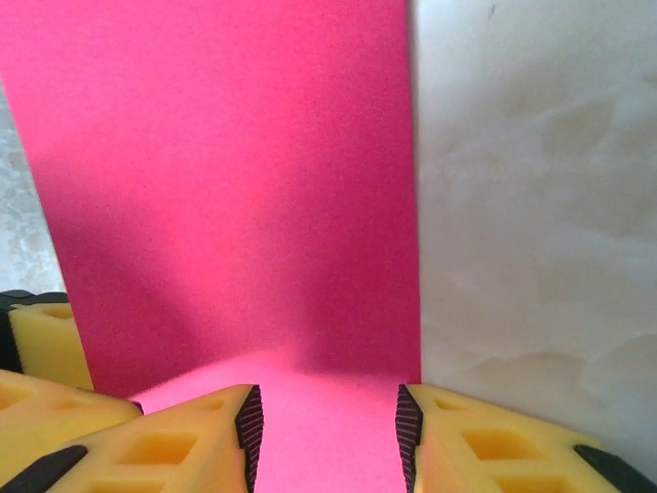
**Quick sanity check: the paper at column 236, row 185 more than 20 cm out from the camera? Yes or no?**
no

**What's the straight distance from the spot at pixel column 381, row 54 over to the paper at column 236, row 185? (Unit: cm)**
4.2

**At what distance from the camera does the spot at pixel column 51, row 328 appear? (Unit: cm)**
12.1

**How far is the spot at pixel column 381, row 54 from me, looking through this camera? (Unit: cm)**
7.5

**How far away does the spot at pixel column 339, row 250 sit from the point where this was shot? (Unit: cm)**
8.9

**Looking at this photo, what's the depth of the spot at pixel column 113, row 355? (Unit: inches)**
4.5

